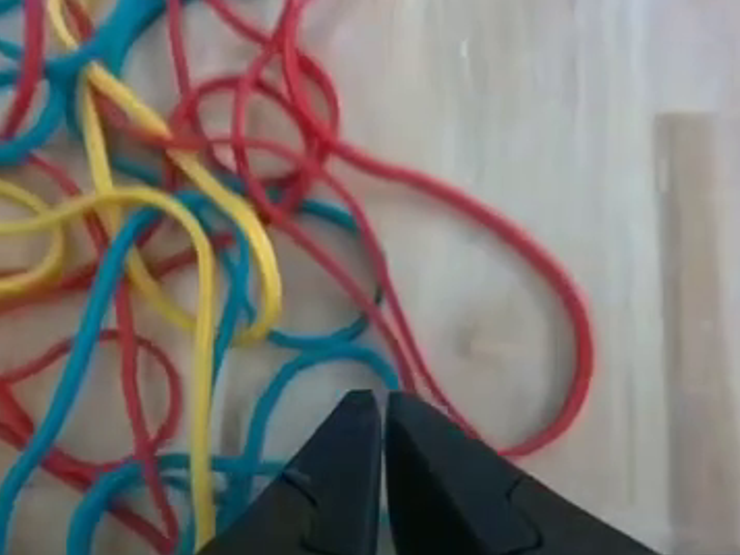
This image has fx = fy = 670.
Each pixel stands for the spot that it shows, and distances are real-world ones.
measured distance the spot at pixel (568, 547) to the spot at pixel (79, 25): 4.9 in
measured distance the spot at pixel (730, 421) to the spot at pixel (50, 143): 5.2 in
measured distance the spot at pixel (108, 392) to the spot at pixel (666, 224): 4.1 in
